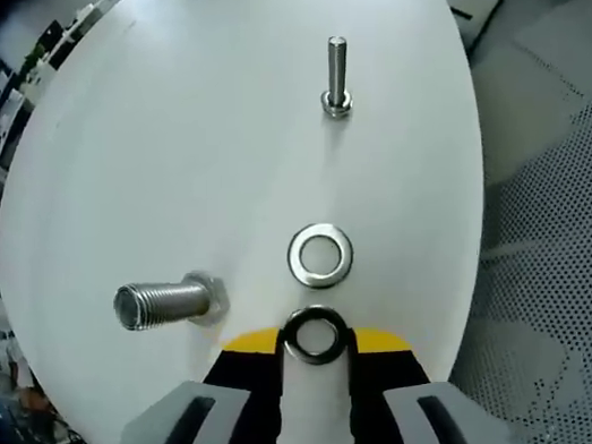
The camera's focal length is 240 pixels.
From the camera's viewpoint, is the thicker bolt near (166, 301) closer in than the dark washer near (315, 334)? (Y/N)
Y
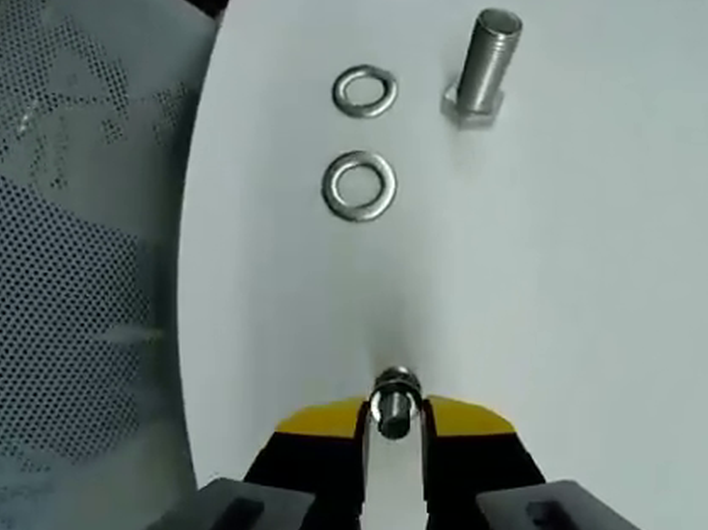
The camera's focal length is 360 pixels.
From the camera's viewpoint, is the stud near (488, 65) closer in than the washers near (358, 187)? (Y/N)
Y
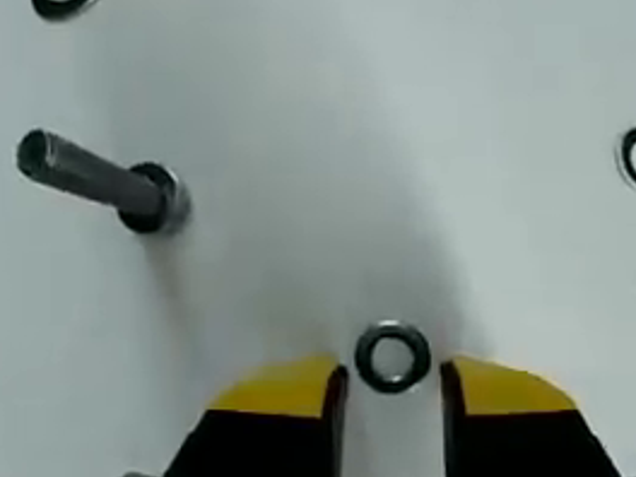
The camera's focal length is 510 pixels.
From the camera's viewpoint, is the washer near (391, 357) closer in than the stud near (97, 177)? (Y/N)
N
